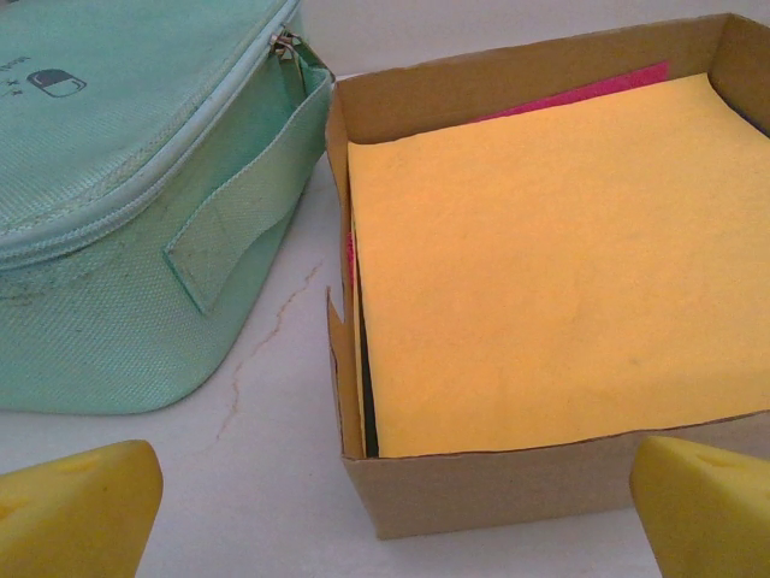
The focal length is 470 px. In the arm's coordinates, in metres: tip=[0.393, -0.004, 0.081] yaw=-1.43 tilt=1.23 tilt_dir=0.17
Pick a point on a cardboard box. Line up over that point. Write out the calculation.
Cardboard box: at (426, 494)
Going straight down, the gripper lands at: (418, 562)
Offset right in the picture ≈ 0.005 m
Offset up in the picture ≈ 0.006 m
Picture right, in the arm's axes = (cos(yaw), sin(yaw)) = (cos(-1.43), sin(-1.43)) = (0.140, -0.990)
Picture up, in the arm's axes = (-sin(yaw), cos(yaw)) = (0.990, 0.140)
Move = offset right * picture right + offset up * picture up = 0.005 * (0.140, -0.990) + 0.006 * (0.990, 0.140) = (0.007, -0.004) m
Goal = tip + move = (0.393, -0.004) + (0.007, -0.004) = (0.400, -0.008) m
Length of the move = sqrt(0.007^2 + (-0.004)^2) = 0.008 m
Already lined up (within 0.02 m)? 0.008 < 0.02, so yes
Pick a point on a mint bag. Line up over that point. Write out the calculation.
Mint bag: at (161, 123)
Going straight down, the gripper lands at: (418, 562)
Offset right in the picture ≈ -0.079 m
Offset up in the picture ≈ 0.119 m
Picture right, in the arm's axes = (cos(yaw), sin(yaw)) = (cos(-1.43), sin(-1.43)) = (0.140, -0.990)
Picture up, in the arm's axes = (-sin(yaw), cos(yaw)) = (0.990, 0.140)
Move = offset right * picture right + offset up * picture up = -0.079 * (0.140, -0.990) + 0.119 * (0.990, 0.140) = (0.107, 0.095) m
Goal = tip + move = (0.393, -0.004) + (0.107, 0.095) = (0.500, 0.091) m
Length of the move = sqrt(0.107^2 + 0.095^2) = 0.143 m
Already lined up (within 0.02 m)? 0.143 >= 0.02, so no
